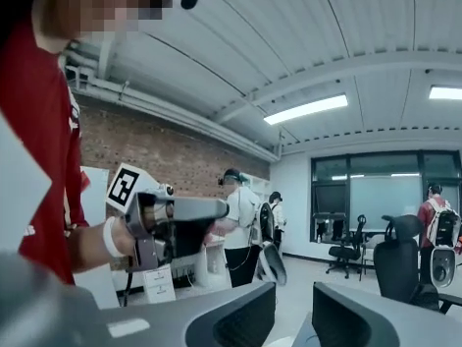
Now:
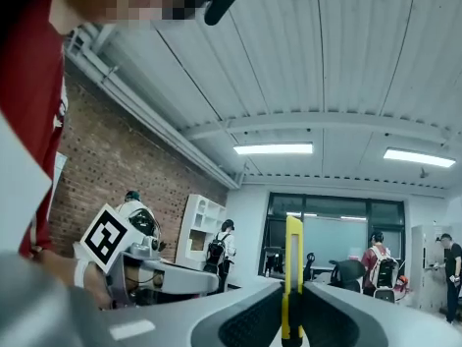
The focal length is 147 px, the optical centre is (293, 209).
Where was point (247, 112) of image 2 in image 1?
[268, 79]
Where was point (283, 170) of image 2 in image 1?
[321, 132]
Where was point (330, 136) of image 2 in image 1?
[363, 82]
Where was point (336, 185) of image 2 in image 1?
[382, 138]
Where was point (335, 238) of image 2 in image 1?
[387, 197]
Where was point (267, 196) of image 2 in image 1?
[309, 162]
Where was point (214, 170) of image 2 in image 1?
[251, 147]
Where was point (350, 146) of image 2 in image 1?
[389, 91]
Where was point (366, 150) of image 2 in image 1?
[408, 92]
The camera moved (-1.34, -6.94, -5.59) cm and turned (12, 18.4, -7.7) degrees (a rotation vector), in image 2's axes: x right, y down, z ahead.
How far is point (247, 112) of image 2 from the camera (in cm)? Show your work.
In image 1: (268, 79)
Lens distortion: too large to triangulate
Depth by eye ≈ 178.7 cm
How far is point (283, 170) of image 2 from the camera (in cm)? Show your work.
In image 1: (321, 132)
Lens distortion: too large to triangulate
Depth by eye ≈ 335.7 cm
